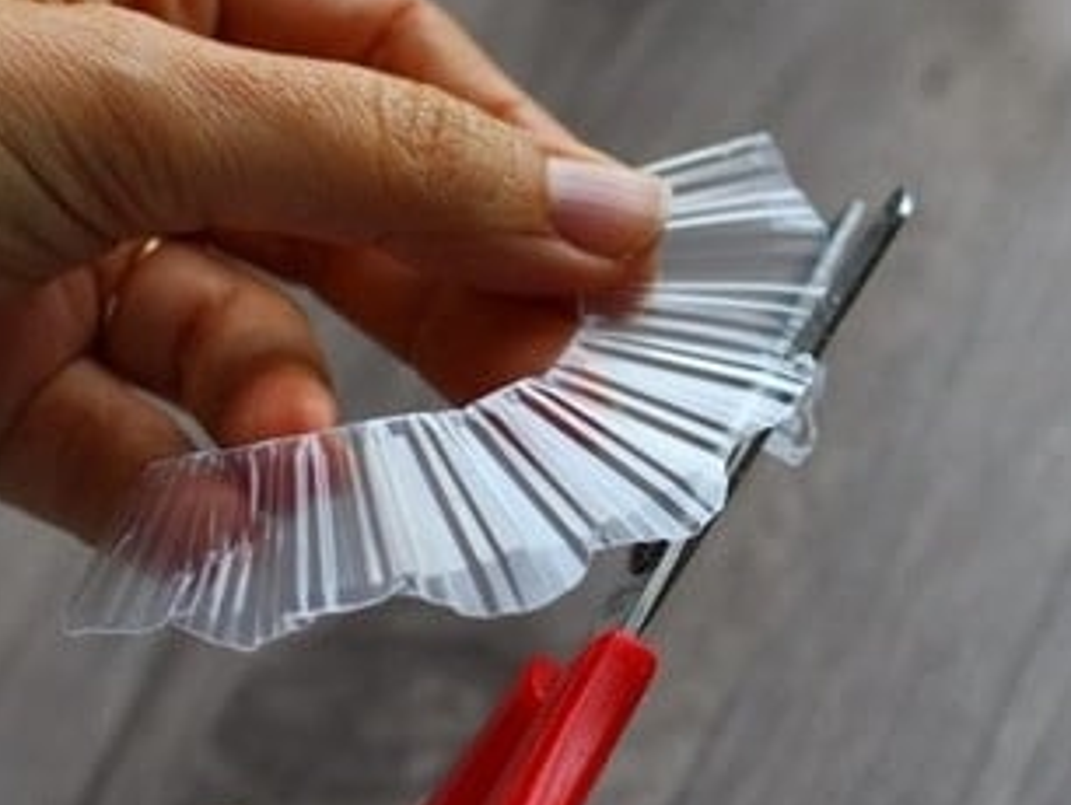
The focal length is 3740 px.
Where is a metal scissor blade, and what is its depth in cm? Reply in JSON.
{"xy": [810, 341], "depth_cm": 40.9}
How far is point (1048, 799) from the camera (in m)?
0.439
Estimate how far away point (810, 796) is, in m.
0.445
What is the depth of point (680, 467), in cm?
39.6
